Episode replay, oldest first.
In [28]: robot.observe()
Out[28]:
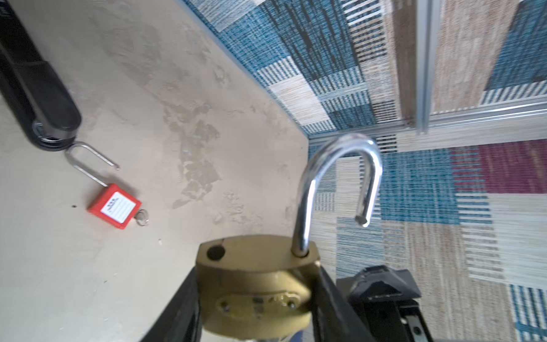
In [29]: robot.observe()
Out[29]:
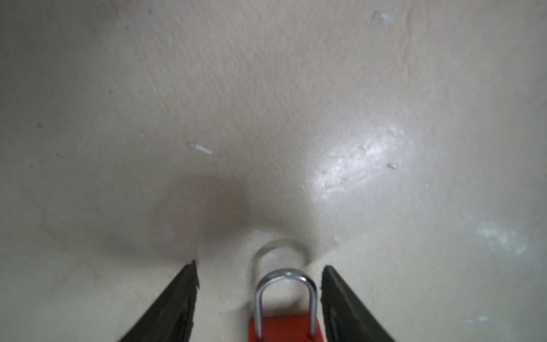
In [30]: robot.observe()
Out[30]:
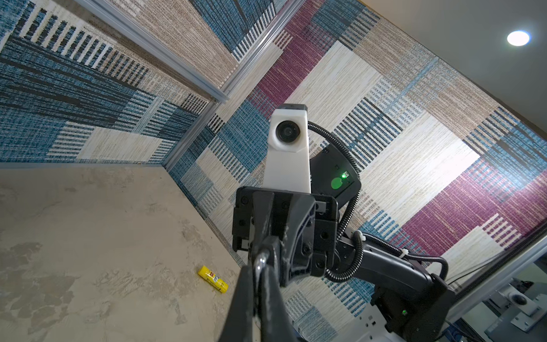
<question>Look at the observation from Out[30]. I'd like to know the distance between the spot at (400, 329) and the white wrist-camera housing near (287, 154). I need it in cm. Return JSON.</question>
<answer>{"answer_cm": 38.0}</answer>
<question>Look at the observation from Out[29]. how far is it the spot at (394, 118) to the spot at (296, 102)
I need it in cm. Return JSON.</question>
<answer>{"answer_cm": 4.0}</answer>
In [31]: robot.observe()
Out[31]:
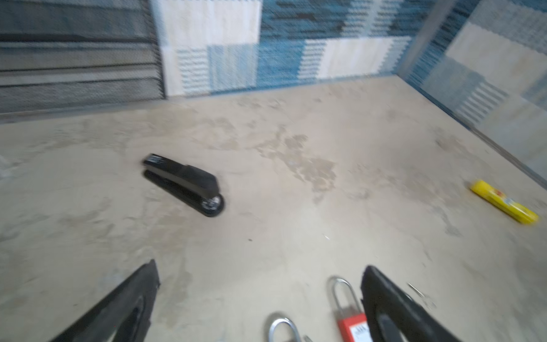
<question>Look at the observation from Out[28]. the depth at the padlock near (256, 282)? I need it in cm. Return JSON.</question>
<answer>{"answer_cm": 7.4}</answer>
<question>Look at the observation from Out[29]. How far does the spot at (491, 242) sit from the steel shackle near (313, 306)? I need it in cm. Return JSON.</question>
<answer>{"answer_cm": 9.4}</answer>
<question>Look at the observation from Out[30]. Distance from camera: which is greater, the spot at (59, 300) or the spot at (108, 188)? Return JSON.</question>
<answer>{"answer": "spot at (108, 188)"}</answer>
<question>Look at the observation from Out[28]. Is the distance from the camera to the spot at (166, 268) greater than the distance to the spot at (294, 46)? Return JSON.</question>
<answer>{"answer": false}</answer>
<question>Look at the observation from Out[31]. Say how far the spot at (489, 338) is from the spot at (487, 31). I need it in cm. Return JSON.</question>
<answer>{"answer_cm": 67.3}</answer>
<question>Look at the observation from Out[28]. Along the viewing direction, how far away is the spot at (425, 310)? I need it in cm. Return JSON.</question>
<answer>{"answer_cm": 61.0}</answer>
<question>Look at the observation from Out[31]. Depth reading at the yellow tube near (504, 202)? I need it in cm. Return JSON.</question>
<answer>{"answer_cm": 43.9}</answer>
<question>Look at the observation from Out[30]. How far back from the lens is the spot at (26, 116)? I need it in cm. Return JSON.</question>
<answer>{"answer_cm": 39.5}</answer>
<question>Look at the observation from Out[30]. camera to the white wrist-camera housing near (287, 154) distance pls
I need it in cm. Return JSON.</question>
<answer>{"answer_cm": 19.7}</answer>
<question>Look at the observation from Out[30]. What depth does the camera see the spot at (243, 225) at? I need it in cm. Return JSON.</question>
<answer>{"answer_cm": 21.6}</answer>
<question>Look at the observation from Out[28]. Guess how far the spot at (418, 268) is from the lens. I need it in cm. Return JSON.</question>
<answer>{"answer_cm": 63.7}</answer>
